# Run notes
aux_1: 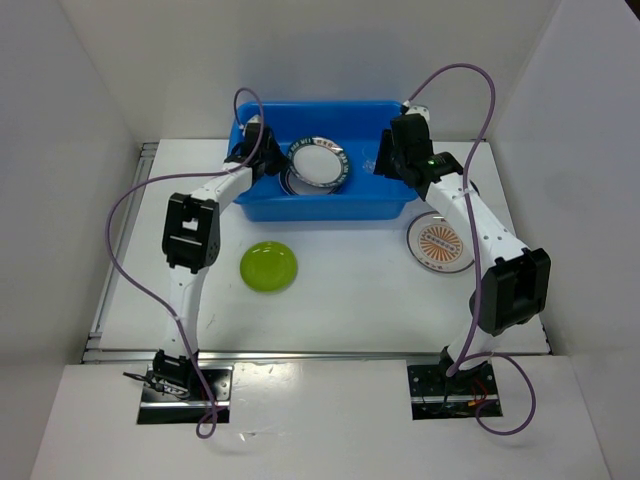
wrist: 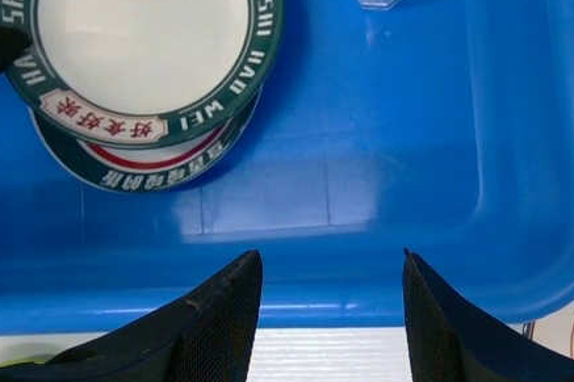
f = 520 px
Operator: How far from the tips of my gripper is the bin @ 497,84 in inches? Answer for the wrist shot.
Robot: 9.7
